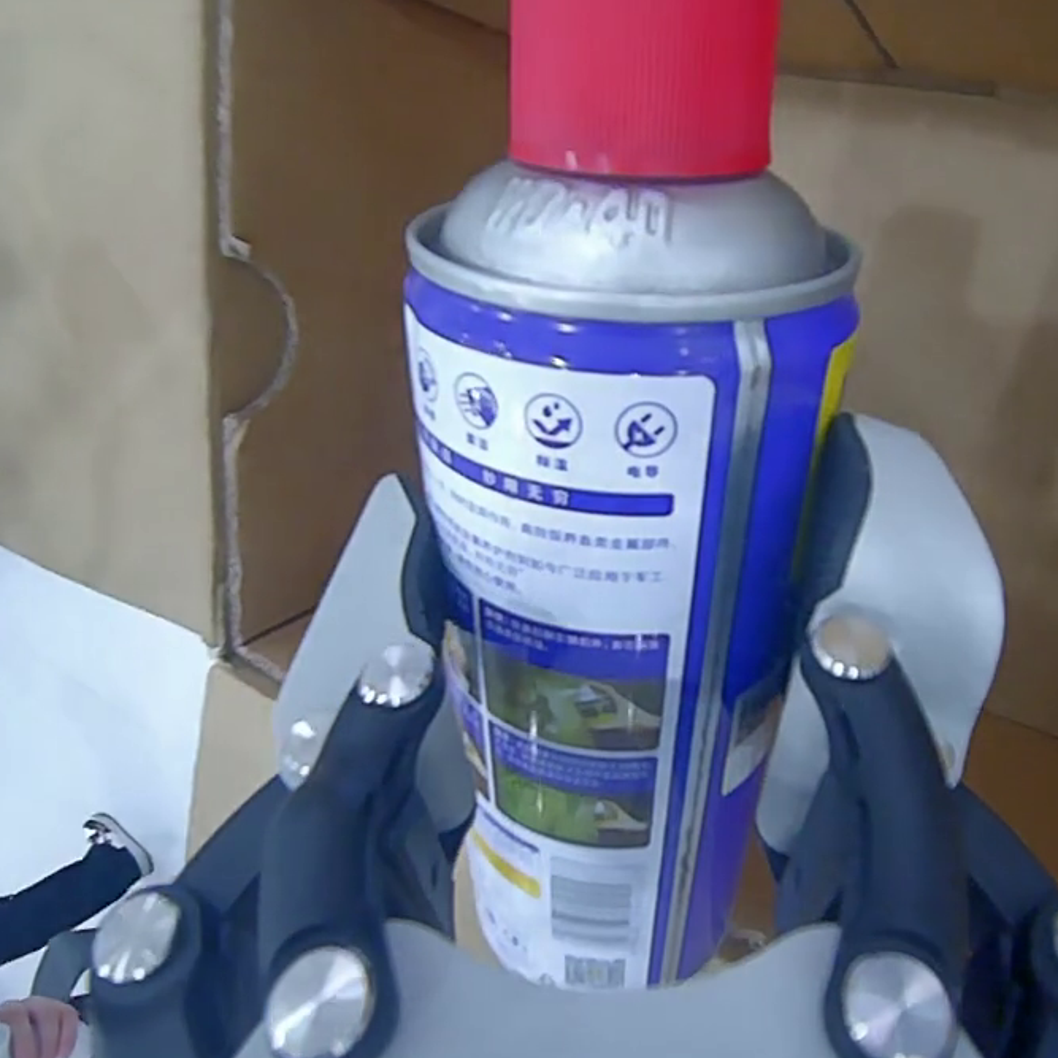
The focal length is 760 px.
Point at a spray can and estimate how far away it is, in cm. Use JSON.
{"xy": [627, 313], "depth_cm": 8.5}
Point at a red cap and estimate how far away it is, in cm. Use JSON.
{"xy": [641, 5], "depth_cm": 8.3}
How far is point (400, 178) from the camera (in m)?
0.267
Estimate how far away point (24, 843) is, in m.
2.341
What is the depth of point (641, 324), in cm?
8.6
